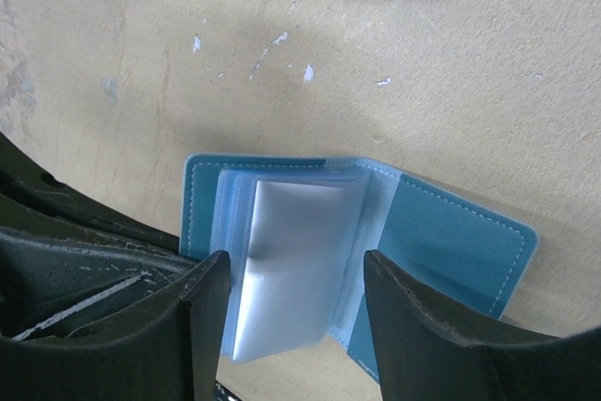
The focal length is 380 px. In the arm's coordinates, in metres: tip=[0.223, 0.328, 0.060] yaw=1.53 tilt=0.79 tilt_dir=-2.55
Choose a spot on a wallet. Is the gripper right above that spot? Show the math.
Wallet: pixel (296, 212)
Going straight down, the gripper lands at: (321, 241)
Gap right in the image ~ -0.006 m
Gap up in the image ~ 0.015 m
Image right, in the arm's axes = (cos(yaw), sin(yaw)) = (cos(1.53), sin(1.53)) = (0.041, 0.999)
Image up, in the arm's axes = (-sin(yaw), cos(yaw)) = (-0.999, 0.041)
Move = gap right * image right + gap up * image up = -0.006 * (0.041, 0.999) + 0.015 * (-0.999, 0.041) = (-0.015, -0.005) m
Goal = tip + move = (0.223, 0.328) + (-0.015, -0.005) = (0.208, 0.323) m
Length of the move = sqrt((-0.015)**2 + (-0.005)**2) = 0.016 m
Lined up (within 0.02 m)? 0.016 < 0.02, so yes
